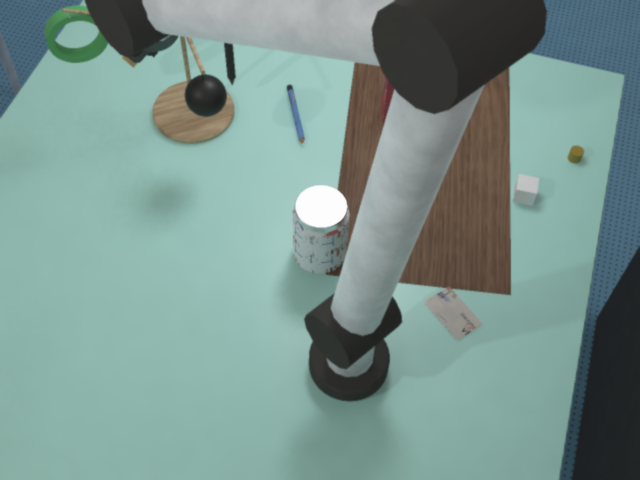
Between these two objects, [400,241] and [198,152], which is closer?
[400,241]

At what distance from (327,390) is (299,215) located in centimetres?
27.0

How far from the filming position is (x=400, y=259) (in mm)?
983

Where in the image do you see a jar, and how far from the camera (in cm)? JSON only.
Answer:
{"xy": [320, 229], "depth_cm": 132.7}

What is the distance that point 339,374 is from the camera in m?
1.30

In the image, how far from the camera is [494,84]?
1.68m

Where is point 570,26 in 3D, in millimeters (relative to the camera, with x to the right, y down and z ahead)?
(899, -766, 3093)

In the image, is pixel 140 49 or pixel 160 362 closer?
pixel 140 49

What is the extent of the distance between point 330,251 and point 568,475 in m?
1.16

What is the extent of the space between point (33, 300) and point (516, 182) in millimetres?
846

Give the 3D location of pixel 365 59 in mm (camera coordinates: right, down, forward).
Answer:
(39, -154, 733)

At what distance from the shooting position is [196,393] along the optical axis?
131.2cm

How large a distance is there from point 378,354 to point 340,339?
17.1 cm

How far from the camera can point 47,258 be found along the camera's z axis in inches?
56.77

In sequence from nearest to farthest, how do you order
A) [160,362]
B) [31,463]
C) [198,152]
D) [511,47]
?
[511,47], [31,463], [160,362], [198,152]

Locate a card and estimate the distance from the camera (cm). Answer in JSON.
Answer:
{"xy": [453, 313], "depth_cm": 139.6}

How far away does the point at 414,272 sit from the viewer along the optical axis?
143.9 centimetres

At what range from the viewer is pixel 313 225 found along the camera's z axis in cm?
132.5

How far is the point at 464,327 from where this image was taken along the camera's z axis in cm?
138.2
